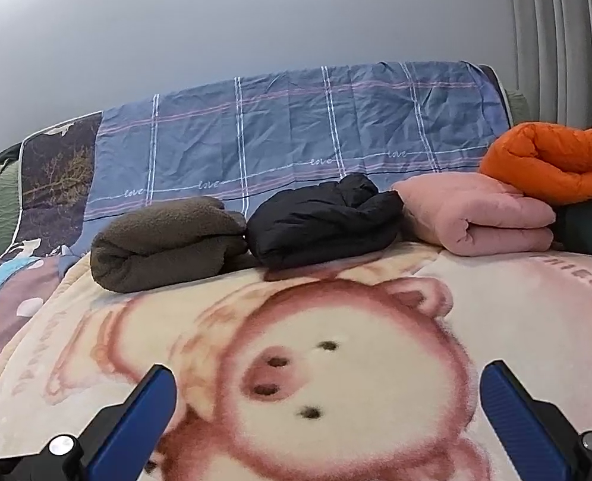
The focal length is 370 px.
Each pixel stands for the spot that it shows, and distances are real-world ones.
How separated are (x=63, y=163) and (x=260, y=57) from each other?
84.8cm

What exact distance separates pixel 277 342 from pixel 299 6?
1.302 m

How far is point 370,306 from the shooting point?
16.55 inches

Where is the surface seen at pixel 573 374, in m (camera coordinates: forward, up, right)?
(0.246, -0.120, 0.250)

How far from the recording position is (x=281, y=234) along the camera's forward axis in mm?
526

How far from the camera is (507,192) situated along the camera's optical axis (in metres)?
0.531

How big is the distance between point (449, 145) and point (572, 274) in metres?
0.844

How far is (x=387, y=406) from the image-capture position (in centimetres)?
28.1

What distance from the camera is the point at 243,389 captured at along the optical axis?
1.075 ft

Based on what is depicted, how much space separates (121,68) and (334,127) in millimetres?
886

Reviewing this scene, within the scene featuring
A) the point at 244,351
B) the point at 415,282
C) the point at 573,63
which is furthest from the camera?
the point at 573,63

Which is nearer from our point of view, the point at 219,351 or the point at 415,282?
the point at 219,351

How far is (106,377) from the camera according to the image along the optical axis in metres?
0.357

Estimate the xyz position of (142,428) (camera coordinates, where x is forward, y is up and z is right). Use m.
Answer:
(0.088, -0.052, -0.045)

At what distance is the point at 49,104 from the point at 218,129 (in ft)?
2.737

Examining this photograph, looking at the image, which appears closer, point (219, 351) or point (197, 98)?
point (219, 351)

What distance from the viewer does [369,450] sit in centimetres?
24.4

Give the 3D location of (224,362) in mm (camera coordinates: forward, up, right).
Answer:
(367, -127, -77)

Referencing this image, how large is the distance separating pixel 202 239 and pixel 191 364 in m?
0.251

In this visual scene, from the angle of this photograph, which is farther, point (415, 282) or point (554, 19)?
point (554, 19)

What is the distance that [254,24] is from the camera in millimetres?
1221

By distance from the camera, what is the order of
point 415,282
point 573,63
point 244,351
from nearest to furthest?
point 244,351
point 415,282
point 573,63

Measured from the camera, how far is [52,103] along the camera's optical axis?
123.8 cm
